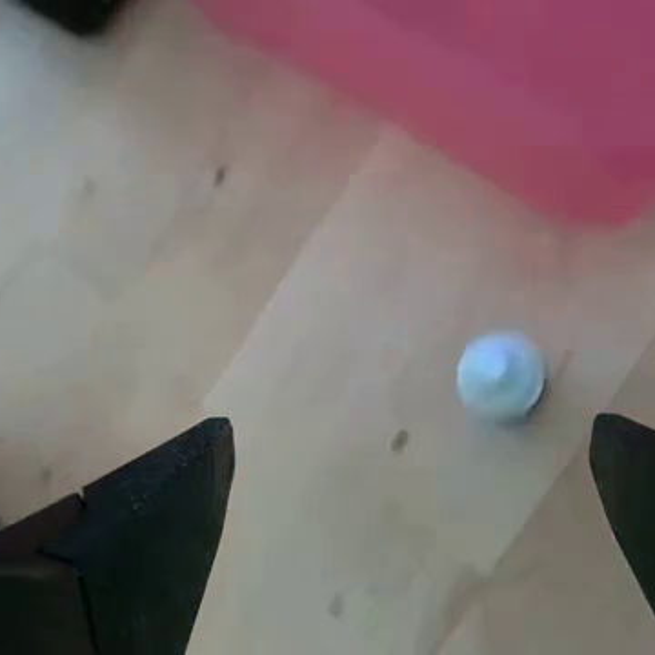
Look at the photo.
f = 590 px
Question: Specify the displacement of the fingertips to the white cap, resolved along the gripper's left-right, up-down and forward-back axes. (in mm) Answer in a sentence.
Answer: To touch the white cap, the robot must shift its gripper 18 mm right, 9 mm up and 7 mm forward.

